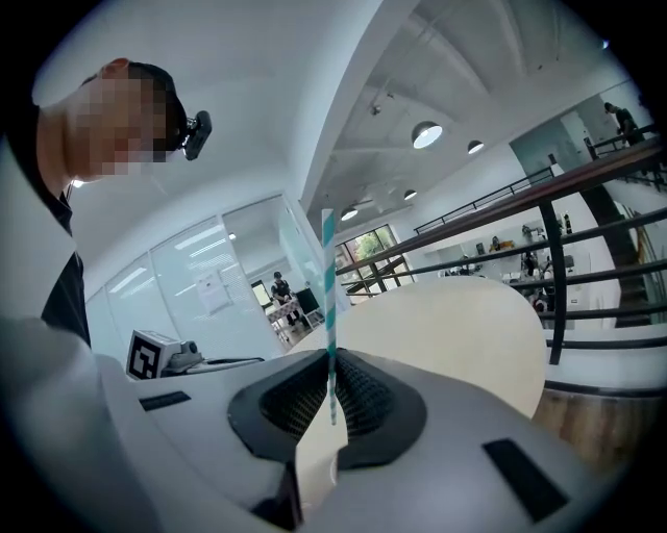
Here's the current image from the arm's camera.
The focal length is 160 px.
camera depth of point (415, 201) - 546.8 cm
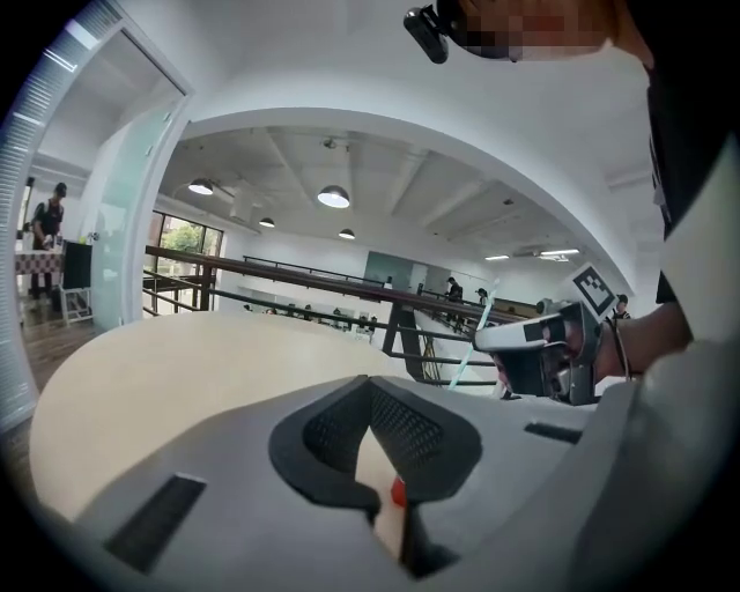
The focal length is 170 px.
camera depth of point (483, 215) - 397.5 cm
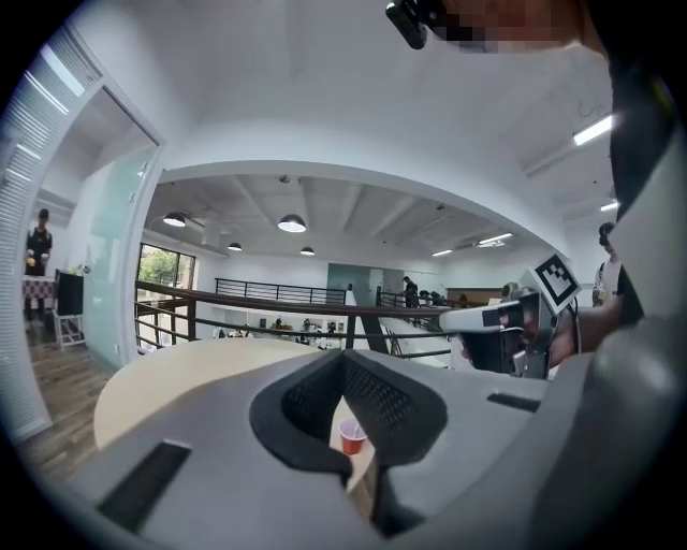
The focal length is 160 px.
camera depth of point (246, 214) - 434.2 cm
